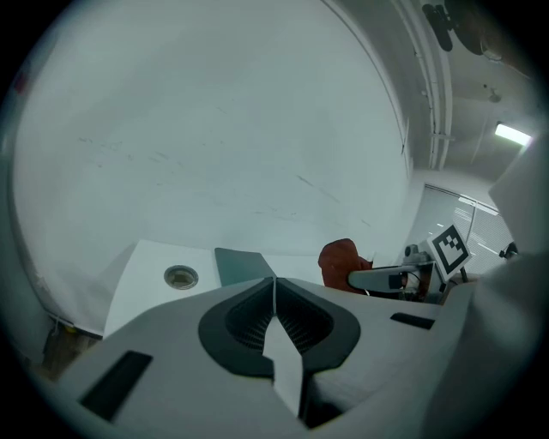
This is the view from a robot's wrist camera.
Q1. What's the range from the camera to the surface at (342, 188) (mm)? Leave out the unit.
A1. 608

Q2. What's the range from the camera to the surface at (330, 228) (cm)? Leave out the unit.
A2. 67

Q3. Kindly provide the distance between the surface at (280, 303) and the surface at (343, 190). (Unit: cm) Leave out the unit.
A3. 67

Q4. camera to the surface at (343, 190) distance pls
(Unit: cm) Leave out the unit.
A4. 62

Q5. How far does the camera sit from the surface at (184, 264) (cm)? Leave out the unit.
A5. 25

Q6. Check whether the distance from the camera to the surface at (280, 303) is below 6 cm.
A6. No

